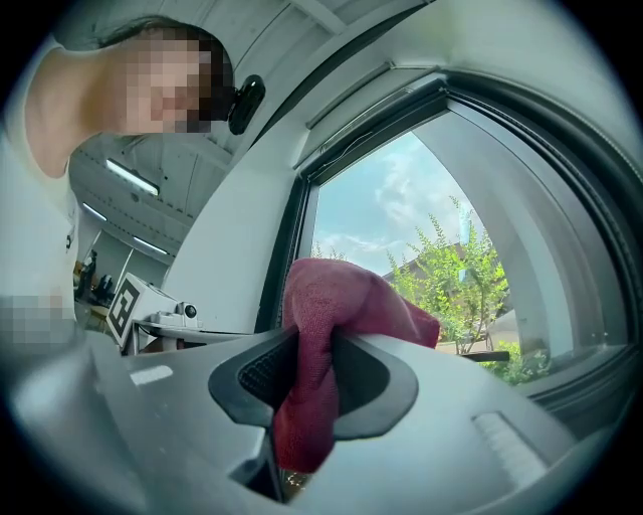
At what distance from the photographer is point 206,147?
1277mm

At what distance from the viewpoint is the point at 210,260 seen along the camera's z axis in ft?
1.04

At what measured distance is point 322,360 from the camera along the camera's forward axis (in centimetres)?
9.1

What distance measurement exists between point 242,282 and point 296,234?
232mm

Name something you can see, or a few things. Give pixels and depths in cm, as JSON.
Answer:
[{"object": "cloth", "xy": [328, 342], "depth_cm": 9.4}]

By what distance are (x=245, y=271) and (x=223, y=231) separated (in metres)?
0.12

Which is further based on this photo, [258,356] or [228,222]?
[228,222]

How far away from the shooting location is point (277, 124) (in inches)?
27.45

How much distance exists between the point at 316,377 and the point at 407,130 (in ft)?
2.40

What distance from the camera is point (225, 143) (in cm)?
135.7

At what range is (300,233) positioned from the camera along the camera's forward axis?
0.52 m

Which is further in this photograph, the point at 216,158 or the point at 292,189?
the point at 216,158

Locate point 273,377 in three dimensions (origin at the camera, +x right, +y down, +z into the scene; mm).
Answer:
(-27, 69, 70)

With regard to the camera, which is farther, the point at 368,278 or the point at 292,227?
the point at 292,227

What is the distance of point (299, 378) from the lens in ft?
0.29

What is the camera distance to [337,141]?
0.53 m

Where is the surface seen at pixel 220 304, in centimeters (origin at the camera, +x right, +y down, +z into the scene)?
(-23.7, 11.6, 30.7)

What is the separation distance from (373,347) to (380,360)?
11mm
